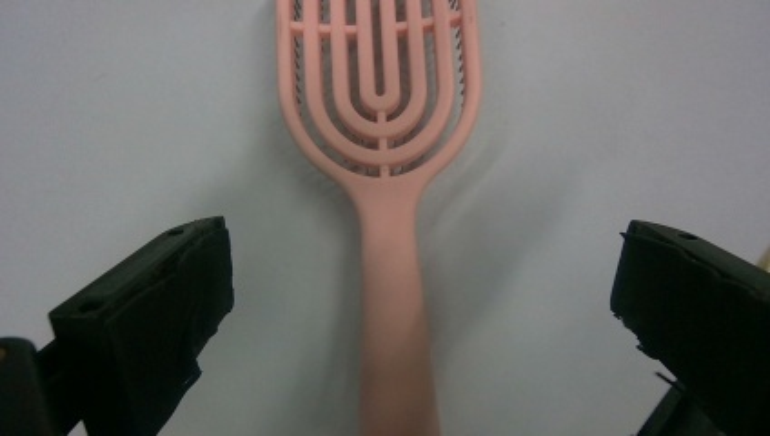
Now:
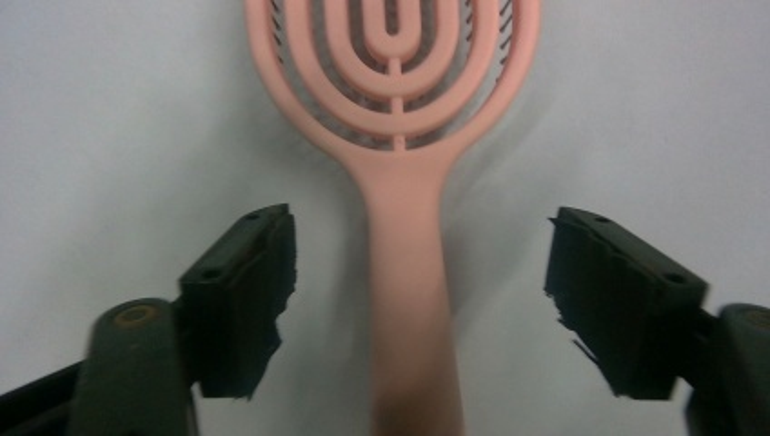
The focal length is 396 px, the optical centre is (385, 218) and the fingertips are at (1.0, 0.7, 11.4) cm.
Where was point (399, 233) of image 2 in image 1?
[384, 243]
